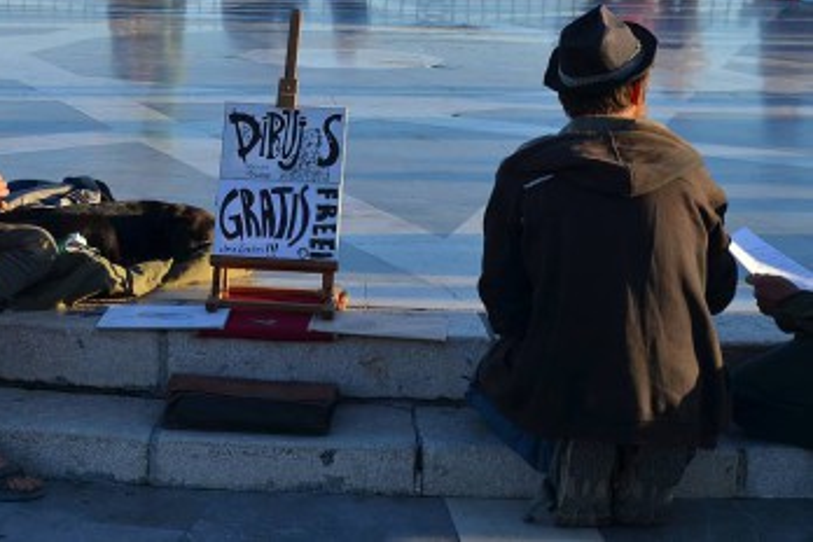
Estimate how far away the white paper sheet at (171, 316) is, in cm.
586.3
